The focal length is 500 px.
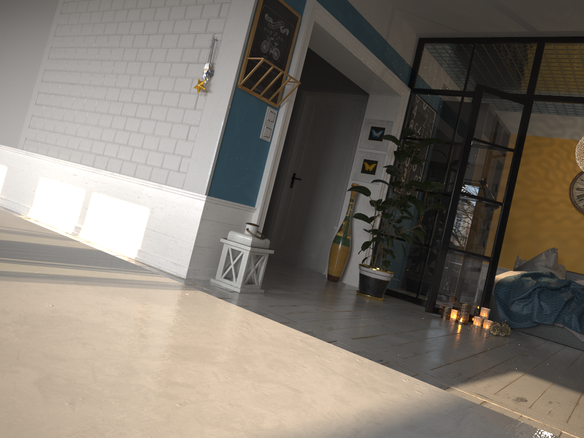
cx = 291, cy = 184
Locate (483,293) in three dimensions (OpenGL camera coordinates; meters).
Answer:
(1.89, -1.08, -4.99)

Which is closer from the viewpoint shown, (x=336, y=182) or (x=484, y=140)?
(x=484, y=140)

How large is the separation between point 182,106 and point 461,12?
306 centimetres

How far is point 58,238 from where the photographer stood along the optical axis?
1.99 feet

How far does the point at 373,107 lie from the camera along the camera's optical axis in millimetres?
5964

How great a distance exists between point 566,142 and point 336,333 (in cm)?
592

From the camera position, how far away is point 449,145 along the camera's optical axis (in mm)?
5522

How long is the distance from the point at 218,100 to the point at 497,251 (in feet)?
10.4

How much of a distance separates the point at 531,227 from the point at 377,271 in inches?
144

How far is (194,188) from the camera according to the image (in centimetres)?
360

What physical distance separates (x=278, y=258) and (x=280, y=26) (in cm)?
357

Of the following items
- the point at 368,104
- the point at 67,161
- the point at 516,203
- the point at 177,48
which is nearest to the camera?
the point at 177,48

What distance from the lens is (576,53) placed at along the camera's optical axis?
4985 millimetres

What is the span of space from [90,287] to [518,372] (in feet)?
10.8

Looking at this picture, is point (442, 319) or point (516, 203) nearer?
point (442, 319)

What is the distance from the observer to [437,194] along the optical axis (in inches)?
206

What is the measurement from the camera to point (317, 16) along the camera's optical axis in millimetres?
4228

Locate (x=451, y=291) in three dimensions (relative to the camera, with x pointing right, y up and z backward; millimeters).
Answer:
(1563, -1047, -4930)

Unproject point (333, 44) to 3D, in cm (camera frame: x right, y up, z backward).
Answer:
(39, 129, -466)

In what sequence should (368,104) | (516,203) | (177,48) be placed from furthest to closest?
1. (516,203)
2. (368,104)
3. (177,48)

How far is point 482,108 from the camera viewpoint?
5020mm

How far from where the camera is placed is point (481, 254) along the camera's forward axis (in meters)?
5.00

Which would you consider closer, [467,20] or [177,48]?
[177,48]
